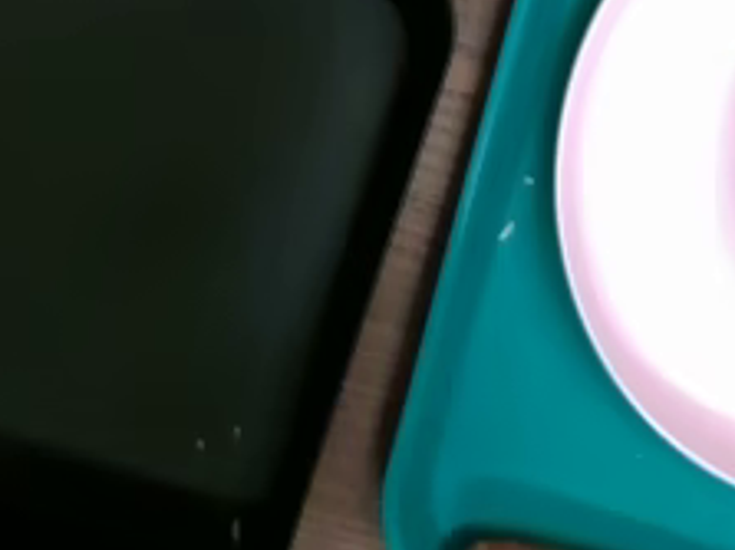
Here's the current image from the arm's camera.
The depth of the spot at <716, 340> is 0.29 m.
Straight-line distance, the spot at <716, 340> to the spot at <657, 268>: 0.03 m.
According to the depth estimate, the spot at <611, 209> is 0.28 m from the camera.
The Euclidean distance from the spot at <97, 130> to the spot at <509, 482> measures 0.15 m.
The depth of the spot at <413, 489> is 0.30 m.
